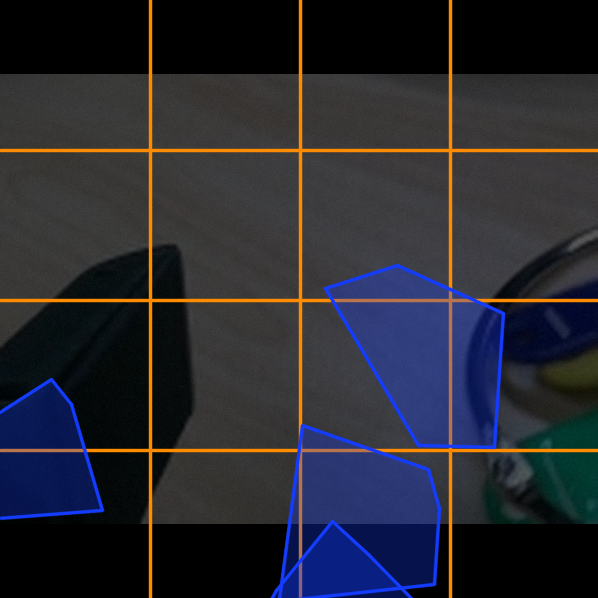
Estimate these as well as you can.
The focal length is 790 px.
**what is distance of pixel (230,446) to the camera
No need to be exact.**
151 mm

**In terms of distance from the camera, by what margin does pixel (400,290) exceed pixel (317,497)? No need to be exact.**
24 mm

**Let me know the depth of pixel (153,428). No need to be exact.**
90 mm

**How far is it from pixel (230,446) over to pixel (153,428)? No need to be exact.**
63 mm

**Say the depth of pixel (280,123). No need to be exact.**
209 mm

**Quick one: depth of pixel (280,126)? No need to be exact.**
208 mm

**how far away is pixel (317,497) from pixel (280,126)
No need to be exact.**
105 mm

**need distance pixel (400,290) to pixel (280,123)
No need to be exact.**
69 mm

